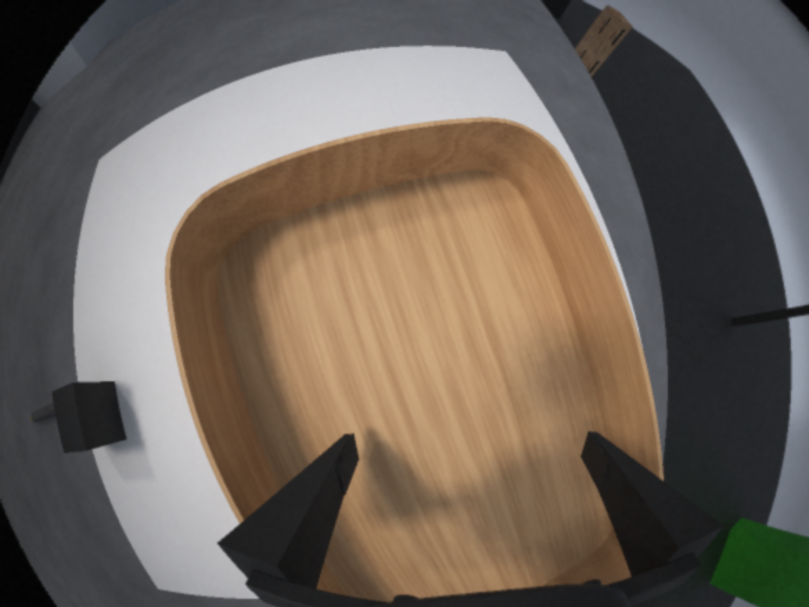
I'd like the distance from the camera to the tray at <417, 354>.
130 millimeters
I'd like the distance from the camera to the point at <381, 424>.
124 millimeters
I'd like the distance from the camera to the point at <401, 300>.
131 millimeters
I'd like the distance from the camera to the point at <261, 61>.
131 millimeters
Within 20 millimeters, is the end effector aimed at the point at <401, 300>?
nope
